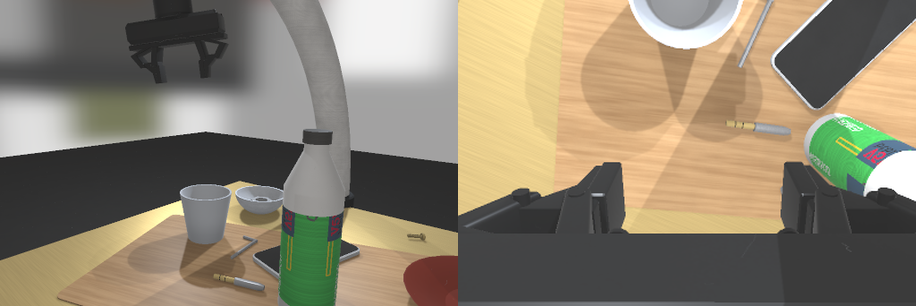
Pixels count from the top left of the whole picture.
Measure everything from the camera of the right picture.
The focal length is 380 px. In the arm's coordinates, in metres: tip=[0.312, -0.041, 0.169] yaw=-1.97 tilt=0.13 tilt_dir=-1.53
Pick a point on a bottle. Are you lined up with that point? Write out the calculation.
Bottle: pixel (890, 166)
Going straight down, the gripper lands at: (671, 80)
Offset right in the image ≈ 0.151 m
Offset up in the image ≈ -0.046 m
Image right, in the arm's axes = (cos(yaw), sin(yaw)) = (cos(-1.97), sin(-1.97)) = (-0.389, -0.921)
Image up, in the arm's axes = (-sin(yaw), cos(yaw)) = (0.921, -0.389)
Move = offset right × image right + offset up × image up = 0.151 × (-0.389, -0.921) + (-0.046) × (0.921, -0.389) = (-0.101, -0.121) m
Target = tip + move = (0.312, -0.041) + (-0.101, -0.121) = (0.211, -0.162) m
Distance to move = √((-0.101)² + (-0.121)²) = 0.158 m
Lined up (within 0.02 m)? 0.158 ≥ 0.02, so no
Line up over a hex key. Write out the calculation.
Hex key: pixel (759, 23)
Going straight down, the gripper lands at: (671, 80)
Offset right in the image ≈ 0.085 m
Offset up in the image ≈ 0.053 m
Image right, in the arm's axes = (cos(yaw), sin(yaw)) = (cos(-1.97), sin(-1.97)) = (-0.389, -0.921)
Image up, in the arm's axes = (-sin(yaw), cos(yaw)) = (0.921, -0.389)
Move = offset right × image right + offset up × image up = 0.085 × (-0.389, -0.921) + 0.053 × (0.921, -0.389) = (0.016, -0.099) m
Target = tip + move = (0.312, -0.041) + (0.016, -0.099) = (0.328, -0.140) m
Distance to move = √(0.016² + (-0.099)²) = 0.100 m
Lined up already (within 0.02 m)? 0.100 ≥ 0.02, so no
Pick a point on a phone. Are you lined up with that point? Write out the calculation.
Phone: pixel (853, 27)
Going straight down, the gripper lands at: (671, 80)
Offset right in the image ≈ 0.178 m
Offset up in the image ≈ 0.049 m
Image right, in the arm's axes = (cos(yaw), sin(yaw)) = (cos(-1.97), sin(-1.97)) = (-0.389, -0.921)
Image up, in the arm's axes = (-sin(yaw), cos(yaw)) = (0.921, -0.389)
Move = offset right × image right + offset up × image up = 0.178 × (-0.389, -0.921) + 0.049 × (0.921, -0.389) = (-0.024, -0.183) m
Target = tip + move = (0.312, -0.041) + (-0.024, -0.183) = (0.288, -0.224) m
Distance to move = √((-0.024)² + (-0.183)²) = 0.185 m
Lined up (within 0.02 m)? 0.185 ≥ 0.02, so no
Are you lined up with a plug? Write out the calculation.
Plug: pixel (760, 128)
Going straight down, the gripper lands at: (671, 80)
Offset right in the image ≈ 0.089 m
Offset up in the image ≈ -0.049 m
Image right, in the arm's axes = (cos(yaw), sin(yaw)) = (cos(-1.97), sin(-1.97)) = (-0.389, -0.921)
Image up, in the arm's axes = (-sin(yaw), cos(yaw)) = (0.921, -0.389)
Move = offset right × image right + offset up × image up = 0.089 × (-0.389, -0.921) + (-0.049) × (0.921, -0.389) = (-0.080, -0.063) m
Target = tip + move = (0.312, -0.041) + (-0.080, -0.063) = (0.232, -0.104) m
Distance to move = √((-0.080)² + (-0.063)²) = 0.102 m
Lined up (within 0.02 m)? 0.102 ≥ 0.02, so no
